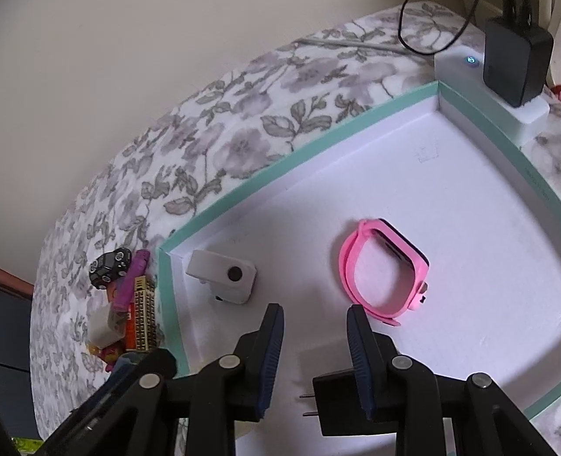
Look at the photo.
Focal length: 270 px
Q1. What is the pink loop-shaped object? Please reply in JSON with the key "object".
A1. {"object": "wristwatch or fitness band"}

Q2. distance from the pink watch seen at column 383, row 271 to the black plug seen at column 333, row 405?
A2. The distance separating the pink watch seen at column 383, row 271 and the black plug seen at column 333, row 405 is roughly 9.0 centimeters.

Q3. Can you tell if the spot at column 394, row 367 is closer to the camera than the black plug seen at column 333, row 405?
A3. yes

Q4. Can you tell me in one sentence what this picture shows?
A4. A black gripper reaches over a white tray with a green rim that holds a few small items, set on a table with a grey floral cloth and a pile of small objects beside it.

